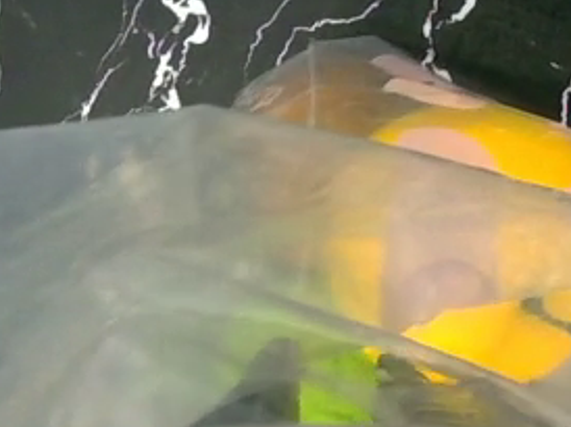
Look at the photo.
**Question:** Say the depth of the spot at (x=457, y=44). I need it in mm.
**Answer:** 273

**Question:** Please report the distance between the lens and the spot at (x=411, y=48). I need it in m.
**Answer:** 0.280

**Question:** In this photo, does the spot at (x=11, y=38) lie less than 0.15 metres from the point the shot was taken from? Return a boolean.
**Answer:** False

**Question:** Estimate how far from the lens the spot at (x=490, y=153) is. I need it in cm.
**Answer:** 21.9

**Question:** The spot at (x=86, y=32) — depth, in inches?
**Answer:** 13.3

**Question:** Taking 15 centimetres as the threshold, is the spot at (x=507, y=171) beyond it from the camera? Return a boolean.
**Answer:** True

